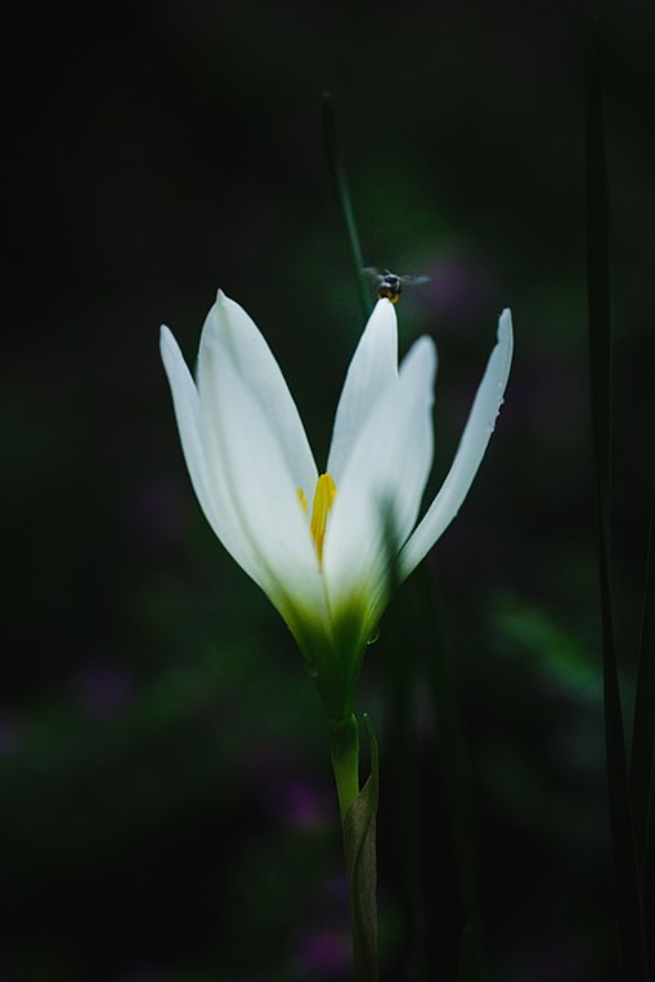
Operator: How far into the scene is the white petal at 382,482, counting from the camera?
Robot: 20.7 centimetres.
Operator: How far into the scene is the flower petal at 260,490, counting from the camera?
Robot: 21.2 centimetres.
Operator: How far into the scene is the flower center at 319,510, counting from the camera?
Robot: 23.6 centimetres.
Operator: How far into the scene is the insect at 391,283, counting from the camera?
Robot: 25.3 centimetres.
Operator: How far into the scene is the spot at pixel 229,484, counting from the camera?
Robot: 21.3 centimetres.
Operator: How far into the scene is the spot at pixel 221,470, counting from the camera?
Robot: 21.3 centimetres.
